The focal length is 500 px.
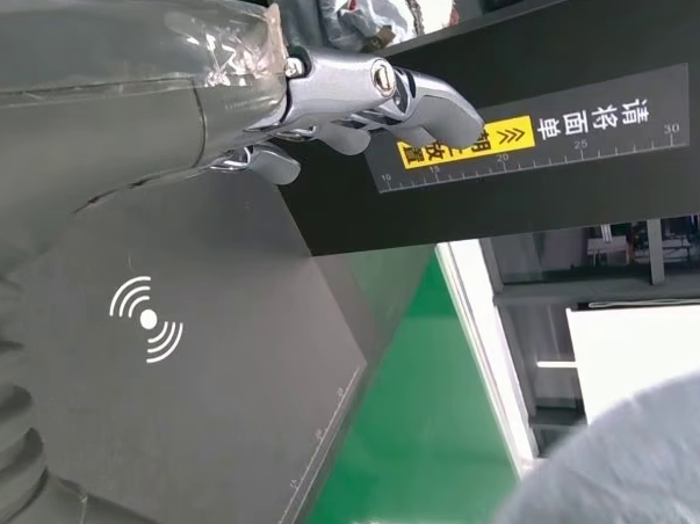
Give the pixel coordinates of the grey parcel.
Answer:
(676, 463)

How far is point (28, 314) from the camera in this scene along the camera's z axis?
261mm

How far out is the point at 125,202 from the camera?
31.1 cm

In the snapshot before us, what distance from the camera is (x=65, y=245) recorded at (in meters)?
0.28

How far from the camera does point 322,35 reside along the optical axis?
46.7cm
